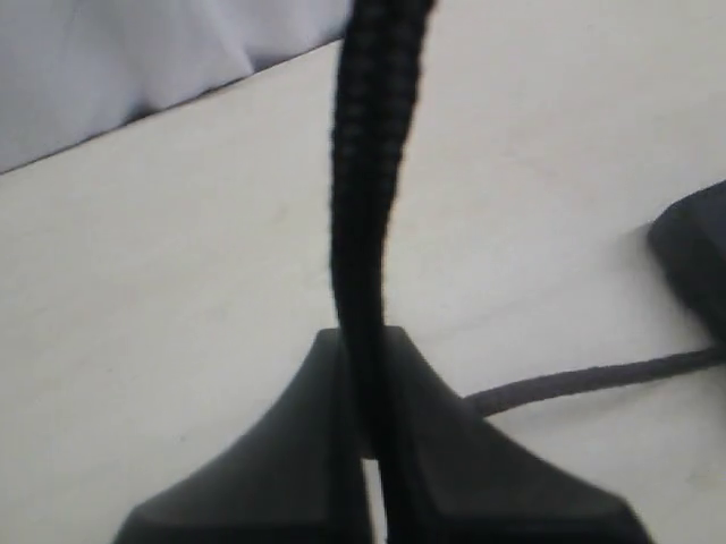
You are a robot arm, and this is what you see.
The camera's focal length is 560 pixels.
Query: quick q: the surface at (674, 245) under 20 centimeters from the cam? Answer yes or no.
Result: no
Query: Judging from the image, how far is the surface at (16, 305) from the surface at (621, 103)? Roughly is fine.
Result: 45 centimeters
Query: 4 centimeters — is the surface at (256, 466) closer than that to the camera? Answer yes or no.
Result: no
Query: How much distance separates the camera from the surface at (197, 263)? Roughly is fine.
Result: 39 centimeters
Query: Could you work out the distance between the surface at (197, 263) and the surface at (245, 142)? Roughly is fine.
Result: 10 centimeters
